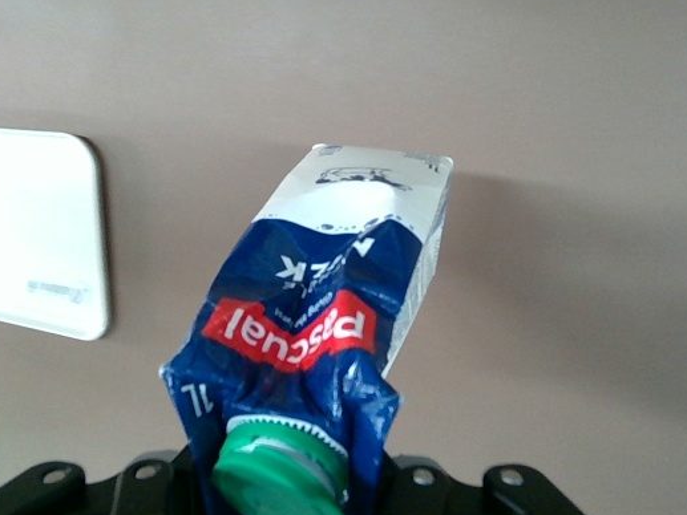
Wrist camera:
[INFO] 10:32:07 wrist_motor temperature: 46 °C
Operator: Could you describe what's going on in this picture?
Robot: A blue and white carton with a red label and a green cap appears upside down in front of a plain beige surface. Black gripper parts with bolts show along the bottom edge, and a white object with rounded corners sits at the left. A soft shadow falls to the right of the carton.
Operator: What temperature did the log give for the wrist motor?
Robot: The log gave a wrist motor temperature of 46 °C.
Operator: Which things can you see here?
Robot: I can see a blue and white carton with a green cap, a white object with rounded corners, and parts of a black gripper.
Operator: Which is farther from the spot the photo was taken from, the carton at pixel (323, 309) or pixel (496, 64)?
Robot: pixel (496, 64)
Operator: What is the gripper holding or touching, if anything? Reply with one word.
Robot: Carton
